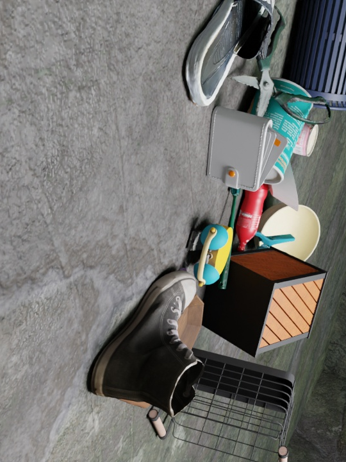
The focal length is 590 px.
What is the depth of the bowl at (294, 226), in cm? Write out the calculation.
Opposite edges: (262, 214), (319, 240)
Physical span across the line of sight: about 13.4 cm
Span in the image = sqrt((319 - 262)^2 + (240 - 214)^2) = 63 px
Distance from the camera = focal length * physical span / span in the image = 590 * 13.4 / 63 = 125.5 cm
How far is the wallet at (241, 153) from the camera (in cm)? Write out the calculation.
Opposite edges: (210, 125), (287, 143)
Physical span across the line of sight: about 11.7 cm
Span in the image = sqrt((287 - 210)^2 + (143 - 125)^2) = 79 px
Distance from the camera = focal length * physical span / span in the image = 590 * 11.7 / 79 = 87.4 cm
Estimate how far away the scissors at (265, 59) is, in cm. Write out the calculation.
Opposite edges: (275, 8), (331, 117)
Physical span across the line of sight: about 19.2 cm
Span in the image = sqrt((331 - 275)^2 + (117 - 8)^2) = 123 px
Distance from the camera = focal length * physical span / span in the image = 590 * 19.2 / 123 = 92.1 cm
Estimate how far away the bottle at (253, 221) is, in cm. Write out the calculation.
Opposite edges: (262, 184), (243, 251)
Physical span across the line of sight: about 13.1 cm
Span in the image = sqrt((262 - 243)^2 + (251 - 184)^2) = 70 px
Distance from the camera = focal length * physical span / span in the image = 590 * 13.1 / 70 = 110.4 cm
